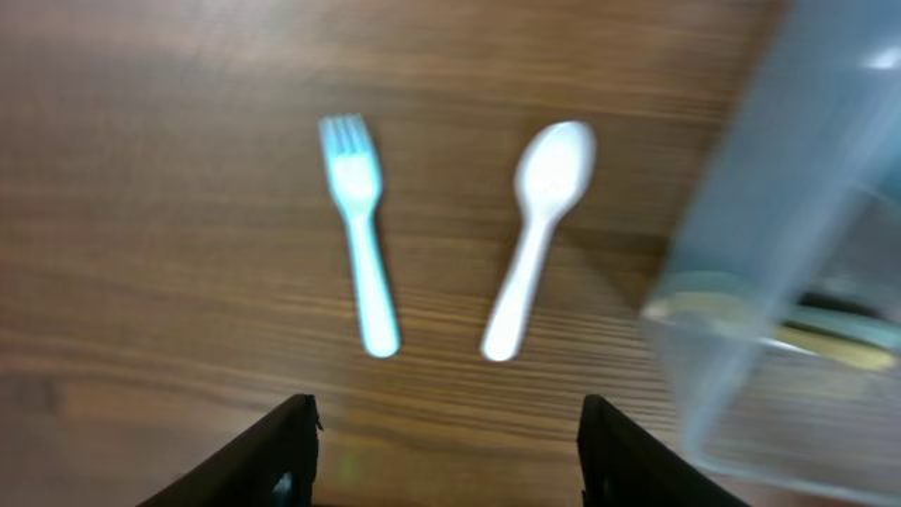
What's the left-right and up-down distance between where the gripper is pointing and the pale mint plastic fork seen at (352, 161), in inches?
2.0 to the left and 0.4 up
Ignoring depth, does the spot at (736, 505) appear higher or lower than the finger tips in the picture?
lower
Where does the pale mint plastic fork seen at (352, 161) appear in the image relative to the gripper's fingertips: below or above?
above
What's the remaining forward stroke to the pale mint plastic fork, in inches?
6.6
